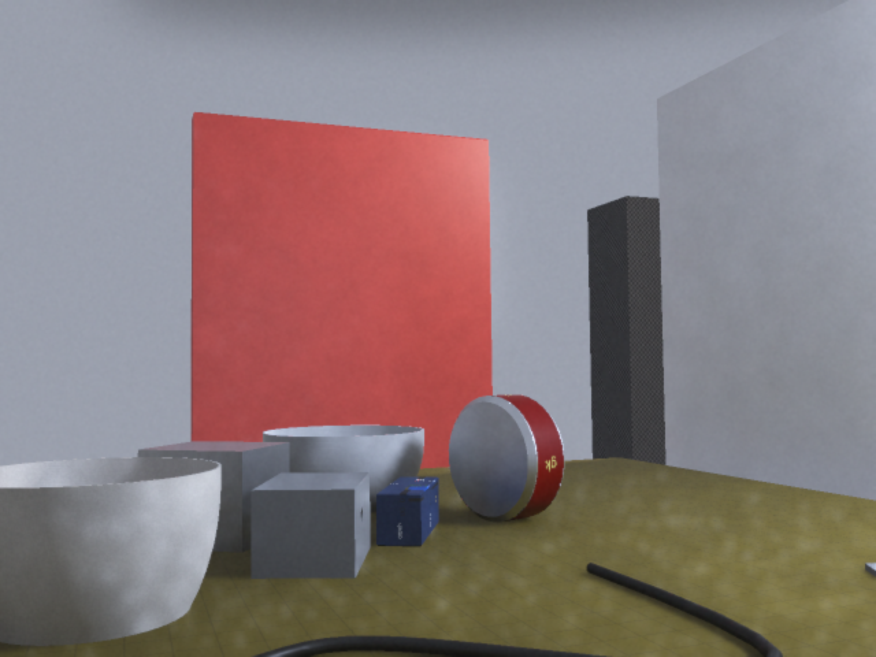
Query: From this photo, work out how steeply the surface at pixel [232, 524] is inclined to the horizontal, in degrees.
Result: 90
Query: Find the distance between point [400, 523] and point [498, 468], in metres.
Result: 0.094
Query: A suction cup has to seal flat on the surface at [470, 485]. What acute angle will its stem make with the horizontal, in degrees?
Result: 0
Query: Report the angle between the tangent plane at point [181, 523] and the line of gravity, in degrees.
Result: 6
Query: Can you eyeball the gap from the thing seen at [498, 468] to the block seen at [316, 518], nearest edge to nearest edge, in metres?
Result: 0.106
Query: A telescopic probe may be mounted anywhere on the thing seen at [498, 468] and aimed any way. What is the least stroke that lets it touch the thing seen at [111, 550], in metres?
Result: 0.218
